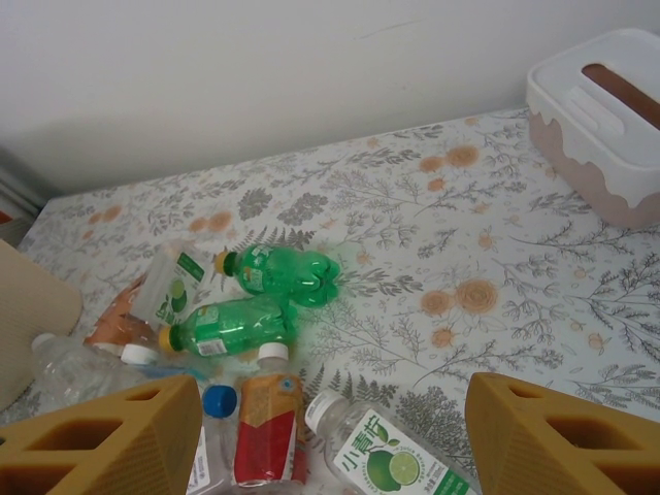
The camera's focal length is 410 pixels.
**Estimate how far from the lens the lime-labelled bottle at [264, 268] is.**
44.8 cm

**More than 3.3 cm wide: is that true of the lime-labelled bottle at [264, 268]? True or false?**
true

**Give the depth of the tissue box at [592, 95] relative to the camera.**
39.3 cm

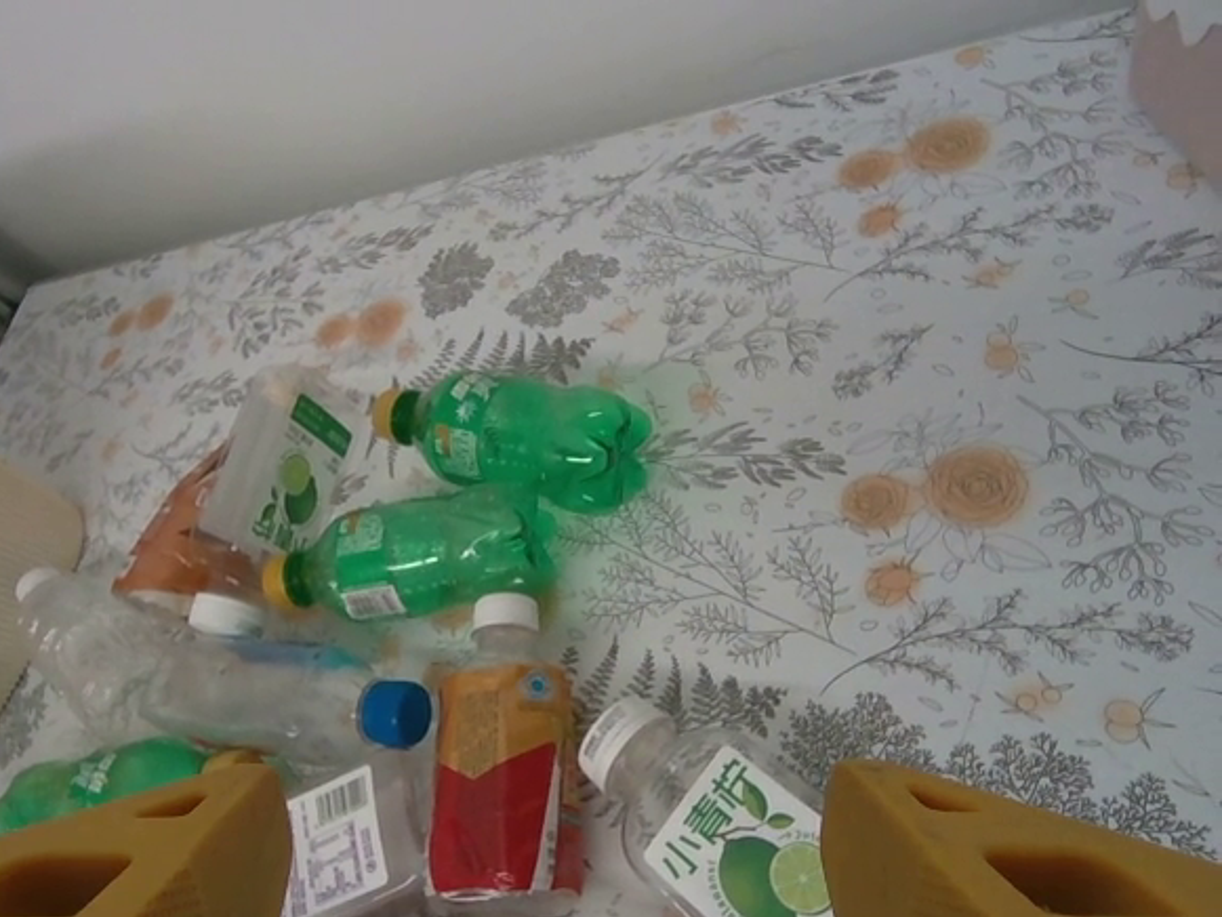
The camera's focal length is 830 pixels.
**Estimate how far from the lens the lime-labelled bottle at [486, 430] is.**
40.4 cm

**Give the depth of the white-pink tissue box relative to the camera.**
34.8 cm

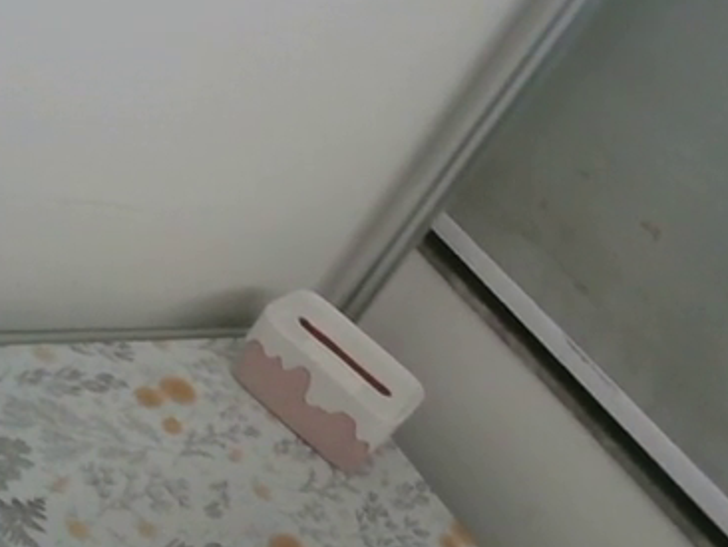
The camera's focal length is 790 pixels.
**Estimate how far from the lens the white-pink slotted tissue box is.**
80.7 cm

